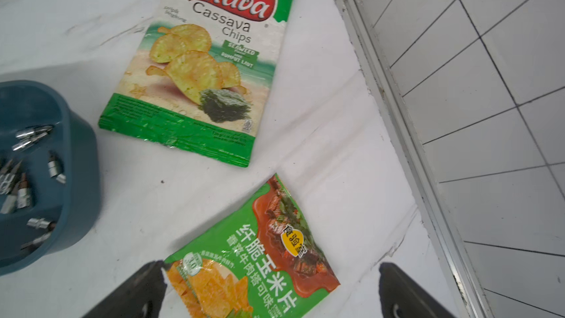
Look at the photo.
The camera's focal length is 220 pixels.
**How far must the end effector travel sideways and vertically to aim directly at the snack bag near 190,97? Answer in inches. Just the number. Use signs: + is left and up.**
[4.2, 0.6]

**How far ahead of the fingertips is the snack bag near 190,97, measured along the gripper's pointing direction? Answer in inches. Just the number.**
8.4

